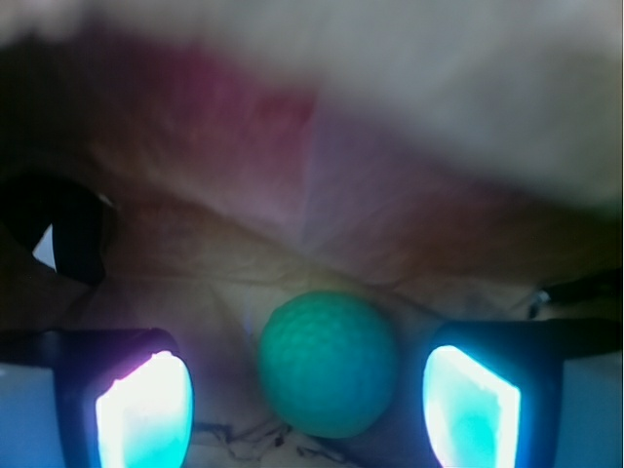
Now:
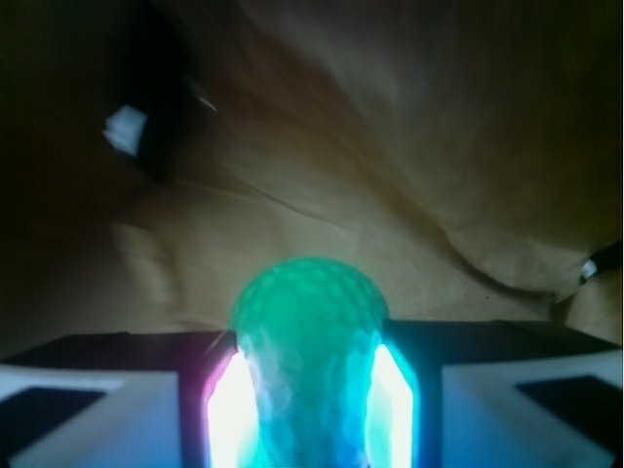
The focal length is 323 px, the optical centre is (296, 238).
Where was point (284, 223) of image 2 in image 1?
[226, 299]
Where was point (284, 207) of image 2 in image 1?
[223, 281]
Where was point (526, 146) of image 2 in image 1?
[439, 227]
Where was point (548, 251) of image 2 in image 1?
[492, 290]
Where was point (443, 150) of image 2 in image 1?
[352, 241]
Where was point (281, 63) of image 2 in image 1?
[158, 189]
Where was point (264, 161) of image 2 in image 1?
[190, 244]
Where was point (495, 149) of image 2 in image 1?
[408, 231]
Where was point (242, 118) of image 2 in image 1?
[152, 212]
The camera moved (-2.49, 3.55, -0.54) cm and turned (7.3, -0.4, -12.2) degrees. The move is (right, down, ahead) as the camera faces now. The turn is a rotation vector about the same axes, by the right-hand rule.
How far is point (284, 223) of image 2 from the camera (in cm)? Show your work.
In image 1: (226, 299)
Lens distortion: small
With the camera's turn undone = (226, 299) rotated by (-7.3, 0.4, 12.2) degrees = (210, 326)
Parallax in y = 326 - 223 = 103 px
Pixels from centre = 326 - 238 = 88 px
Depth = (focal length * move down - pixels from centre * move ahead) / parallax = (323 * 3.55 - 88 * (-0.54)) / 103 = (1146.65 - (-47.52)) / 103 = 1194.17 / 103 = 11.6 cm
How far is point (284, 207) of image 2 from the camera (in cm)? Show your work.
In image 1: (223, 281)
Lens distortion: small
With the camera's turn undone = (223, 281) rotated by (-7.3, 0.4, 12.2) degrees = (212, 307)
Parallax in y = 307 - 207 = 100 px
Pixels from centre = 307 - 238 = 69 px
Depth = (focal length * move down - pixels from centre * move ahead) / parallax = (323 * 3.55 - 69 * (-0.54)) / 100 = (1146.65 - (-37.26)) / 100 = 1183.91 / 100 = 11.8 cm
